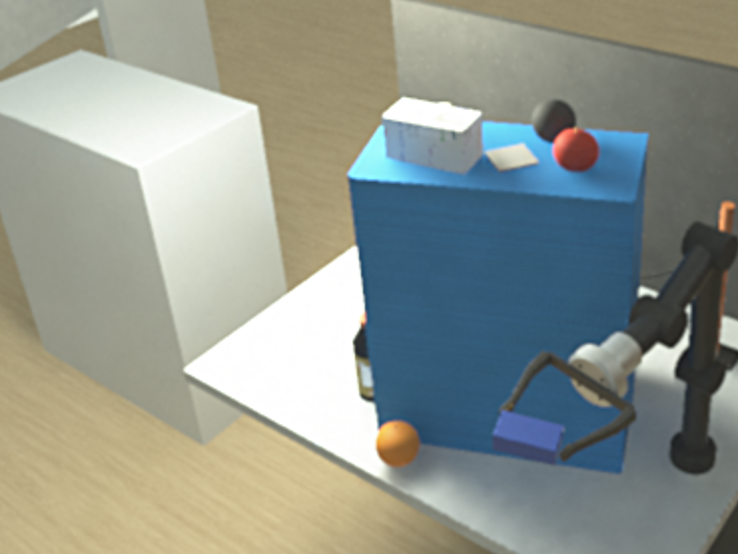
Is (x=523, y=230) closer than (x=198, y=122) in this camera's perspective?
Yes

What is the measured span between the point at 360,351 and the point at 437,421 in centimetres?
18.5

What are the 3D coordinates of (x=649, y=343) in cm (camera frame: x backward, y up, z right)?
(-130.0, -8.8, 36.6)

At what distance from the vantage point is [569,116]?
56.58 inches

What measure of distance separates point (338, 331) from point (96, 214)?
1.054 m

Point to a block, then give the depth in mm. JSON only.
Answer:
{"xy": [527, 437], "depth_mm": 1198}

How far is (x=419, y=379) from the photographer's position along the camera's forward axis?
1.638m

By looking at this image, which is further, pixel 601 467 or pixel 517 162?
pixel 601 467

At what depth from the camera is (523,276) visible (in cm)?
145.4

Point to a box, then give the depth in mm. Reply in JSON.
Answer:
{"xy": [433, 136], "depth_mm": 1417}

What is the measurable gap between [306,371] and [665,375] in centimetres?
65.8

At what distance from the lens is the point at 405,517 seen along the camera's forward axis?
273.9cm

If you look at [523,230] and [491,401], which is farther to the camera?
[491,401]

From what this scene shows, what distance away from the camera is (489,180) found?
140.7cm

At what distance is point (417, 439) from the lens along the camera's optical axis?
1669 millimetres

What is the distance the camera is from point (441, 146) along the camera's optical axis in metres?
1.420

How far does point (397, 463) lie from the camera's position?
1.656 metres

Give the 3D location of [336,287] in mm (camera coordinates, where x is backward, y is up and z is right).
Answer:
(-2114, -22, -68)

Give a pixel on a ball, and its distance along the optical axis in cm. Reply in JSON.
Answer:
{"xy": [553, 120], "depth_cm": 143.3}

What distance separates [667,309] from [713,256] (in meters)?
0.113
